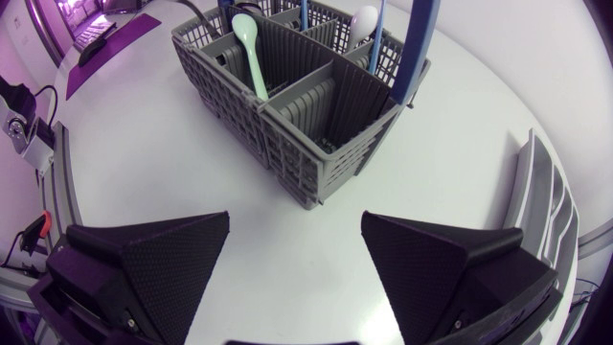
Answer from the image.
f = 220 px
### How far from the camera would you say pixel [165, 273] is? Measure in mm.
about 47 mm

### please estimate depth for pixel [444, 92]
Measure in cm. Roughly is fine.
about 31 cm

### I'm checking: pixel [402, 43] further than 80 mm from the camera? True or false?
true

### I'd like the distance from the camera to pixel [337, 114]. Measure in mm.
about 186 mm

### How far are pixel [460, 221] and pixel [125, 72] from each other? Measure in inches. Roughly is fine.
about 25 in

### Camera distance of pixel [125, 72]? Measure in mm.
about 326 mm

